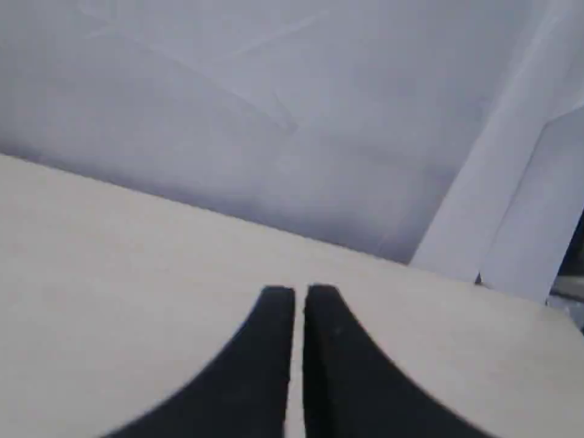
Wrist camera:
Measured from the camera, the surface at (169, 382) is forty centimetres away.
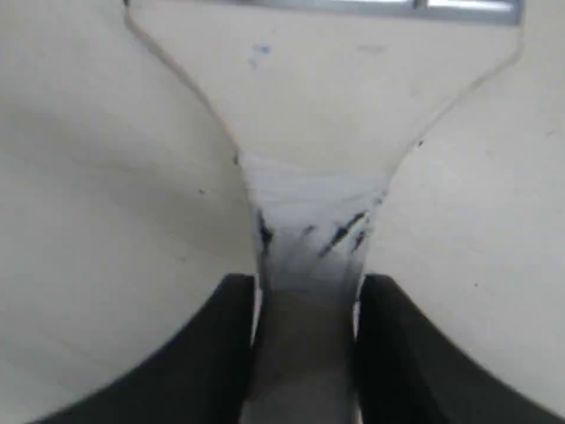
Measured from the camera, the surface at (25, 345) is sixteen centimetres away.
